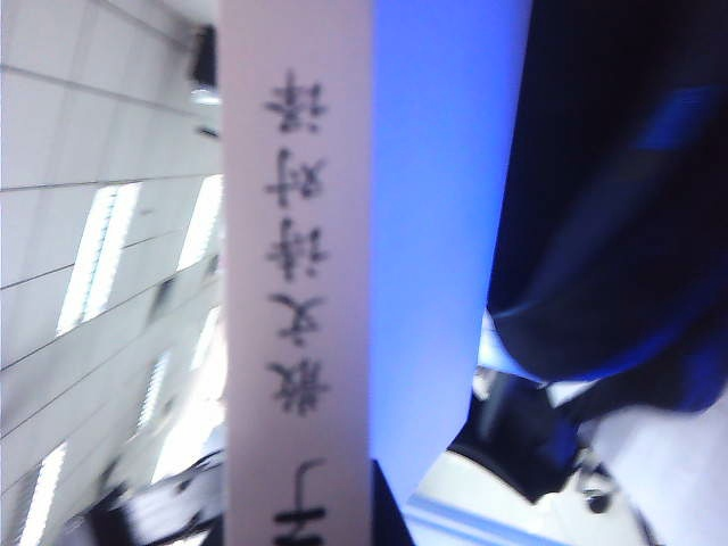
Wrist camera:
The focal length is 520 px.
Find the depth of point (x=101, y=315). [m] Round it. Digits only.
4.1

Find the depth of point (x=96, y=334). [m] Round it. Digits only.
4.1

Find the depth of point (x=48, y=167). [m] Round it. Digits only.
3.0

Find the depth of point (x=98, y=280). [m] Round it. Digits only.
3.9

